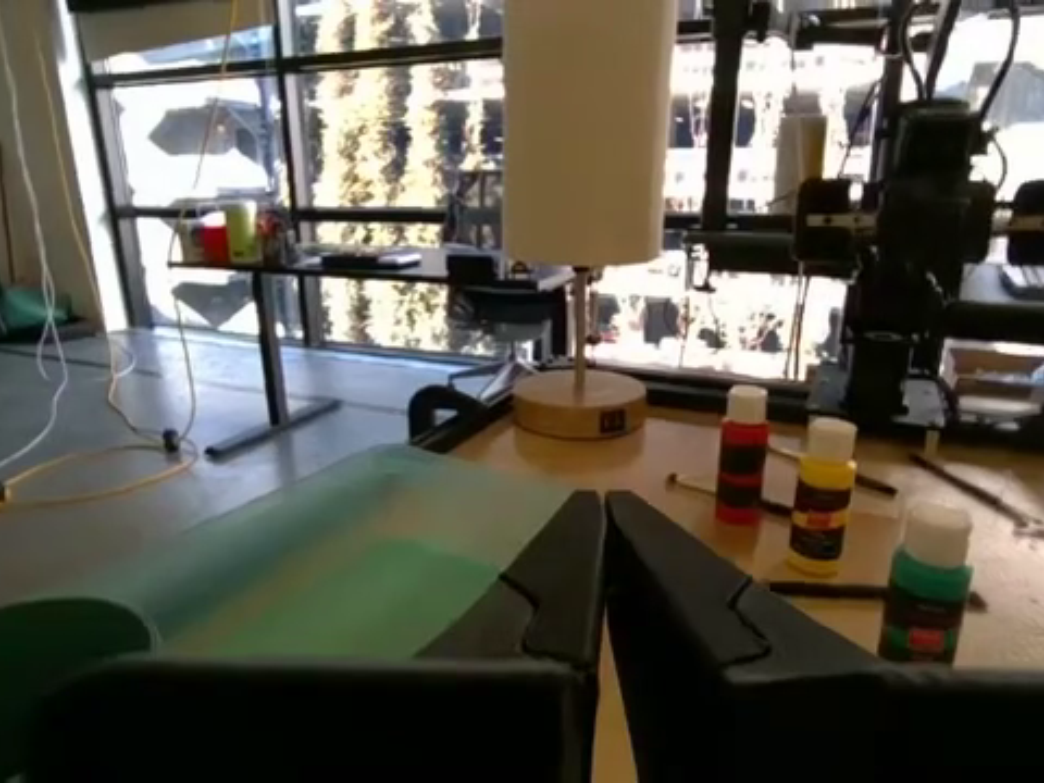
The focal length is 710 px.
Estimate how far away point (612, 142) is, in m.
0.616
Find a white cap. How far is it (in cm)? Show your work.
Pixel: (934, 523)
Endpoints: (932, 564), (941, 506)
Span in pixels = √((941 - 932)² + (564 - 506)²) = 59 px
True span ≈ 2.7 cm
Distance = focal length · true span / span in pixels = 710 · 2.7 / 59 = 32.5 cm
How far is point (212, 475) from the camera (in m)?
2.638
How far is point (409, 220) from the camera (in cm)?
389.1
